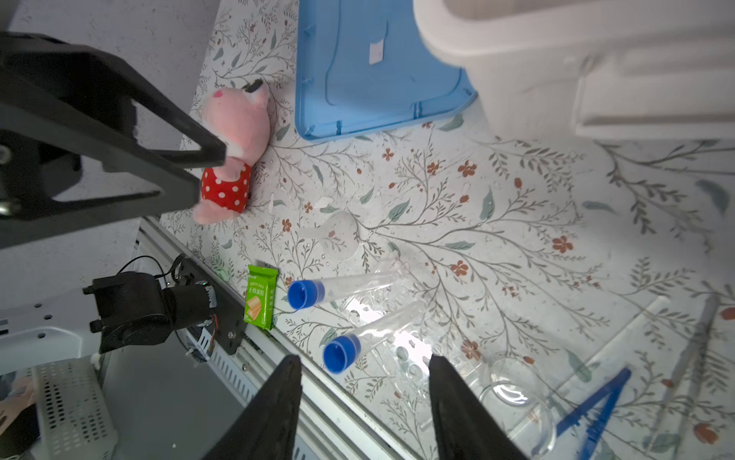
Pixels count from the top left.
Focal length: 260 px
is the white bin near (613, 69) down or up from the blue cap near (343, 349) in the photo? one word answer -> Up.
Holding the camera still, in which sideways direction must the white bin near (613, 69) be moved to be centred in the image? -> Left.
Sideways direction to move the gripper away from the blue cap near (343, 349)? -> Right.
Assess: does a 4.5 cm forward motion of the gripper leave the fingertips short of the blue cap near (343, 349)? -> No.
